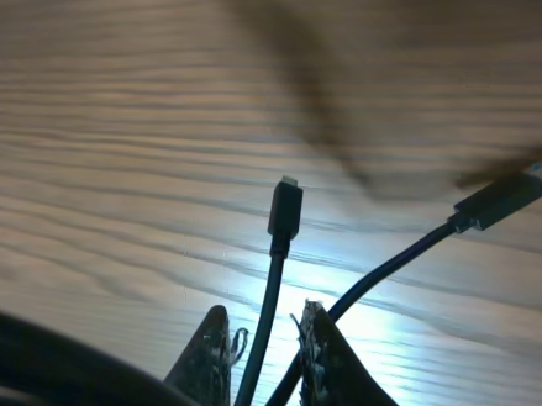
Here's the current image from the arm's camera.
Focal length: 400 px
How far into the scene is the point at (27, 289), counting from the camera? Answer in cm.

I'd estimate 24.6 cm.

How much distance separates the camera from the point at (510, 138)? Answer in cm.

Around 15.7 cm.

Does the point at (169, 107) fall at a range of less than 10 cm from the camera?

No.

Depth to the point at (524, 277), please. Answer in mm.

Somewhere near 167 mm.

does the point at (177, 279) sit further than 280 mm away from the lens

No.

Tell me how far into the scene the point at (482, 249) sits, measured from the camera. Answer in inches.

It's about 6.7 in away.

